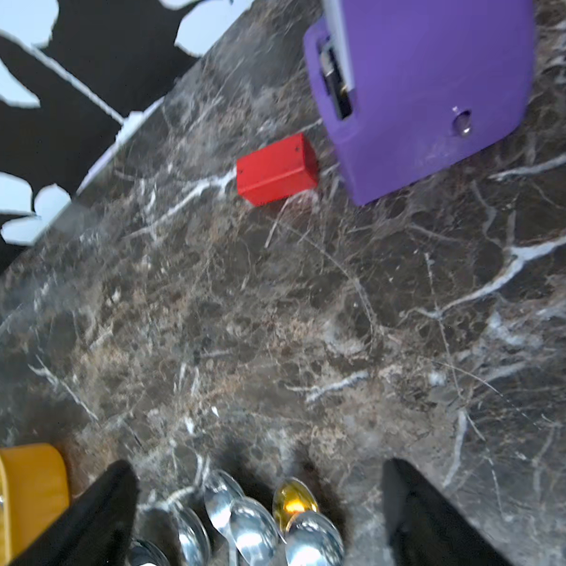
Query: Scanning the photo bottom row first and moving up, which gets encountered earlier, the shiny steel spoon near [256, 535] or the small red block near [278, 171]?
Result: the shiny steel spoon
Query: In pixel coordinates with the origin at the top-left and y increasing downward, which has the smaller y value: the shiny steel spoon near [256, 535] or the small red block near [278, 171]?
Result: the small red block
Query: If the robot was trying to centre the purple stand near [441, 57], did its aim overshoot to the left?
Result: yes
